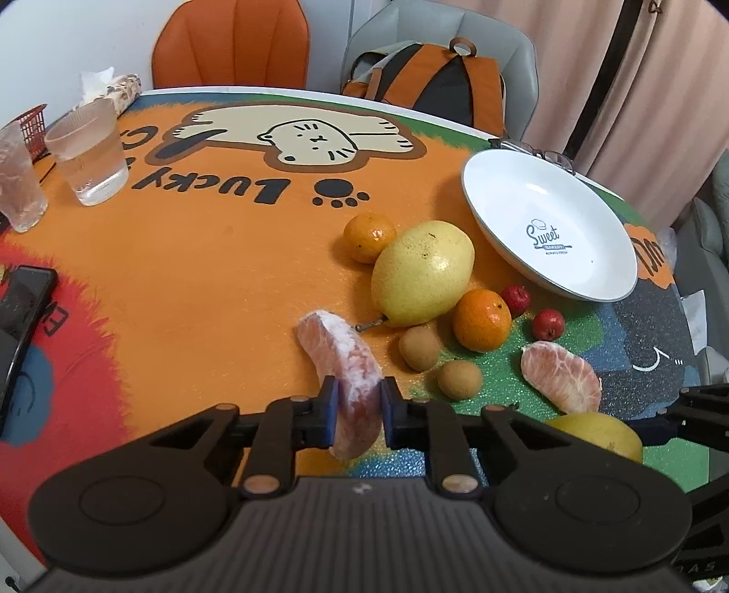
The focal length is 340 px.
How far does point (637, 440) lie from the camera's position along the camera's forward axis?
0.129 m

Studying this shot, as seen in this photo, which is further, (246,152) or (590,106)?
(590,106)

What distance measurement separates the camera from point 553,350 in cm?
21.0

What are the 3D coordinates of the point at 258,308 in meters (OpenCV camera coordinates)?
(-0.072, 0.003, 0.231)

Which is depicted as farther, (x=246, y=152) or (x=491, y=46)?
(x=491, y=46)

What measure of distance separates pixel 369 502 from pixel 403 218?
27.3 centimetres

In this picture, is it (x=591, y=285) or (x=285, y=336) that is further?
(x=591, y=285)

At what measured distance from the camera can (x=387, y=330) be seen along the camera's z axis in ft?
0.763

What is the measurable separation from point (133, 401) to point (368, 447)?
0.157m

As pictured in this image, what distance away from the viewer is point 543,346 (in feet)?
0.700

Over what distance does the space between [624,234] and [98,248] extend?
0.536m

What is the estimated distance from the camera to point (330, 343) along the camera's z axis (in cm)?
17.7

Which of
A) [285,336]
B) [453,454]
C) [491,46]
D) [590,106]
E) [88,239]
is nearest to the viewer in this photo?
[453,454]

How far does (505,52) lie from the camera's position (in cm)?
57.2

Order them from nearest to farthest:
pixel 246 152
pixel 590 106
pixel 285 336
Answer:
1. pixel 285 336
2. pixel 246 152
3. pixel 590 106

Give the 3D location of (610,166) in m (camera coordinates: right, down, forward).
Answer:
(1.228, -0.676, 1.227)

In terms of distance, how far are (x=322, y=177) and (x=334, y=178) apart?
0.47 inches

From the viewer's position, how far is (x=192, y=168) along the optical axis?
12.49 inches

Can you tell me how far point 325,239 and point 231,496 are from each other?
0.781ft

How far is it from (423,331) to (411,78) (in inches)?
24.30

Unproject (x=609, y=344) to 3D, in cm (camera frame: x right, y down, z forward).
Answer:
(22.6, 3.7, 24.6)

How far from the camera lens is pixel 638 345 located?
25.0 centimetres

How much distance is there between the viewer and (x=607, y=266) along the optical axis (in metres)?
0.279
